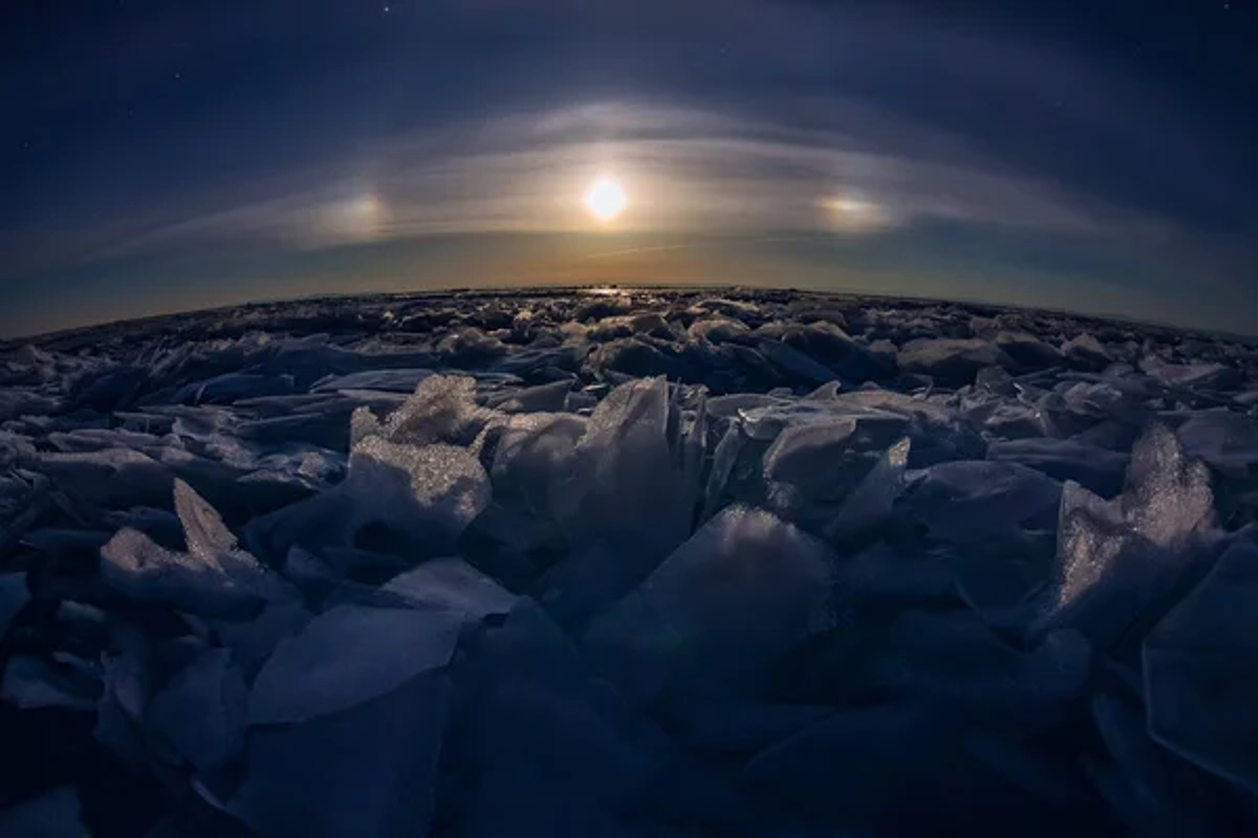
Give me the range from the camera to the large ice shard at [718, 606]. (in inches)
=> 68.6
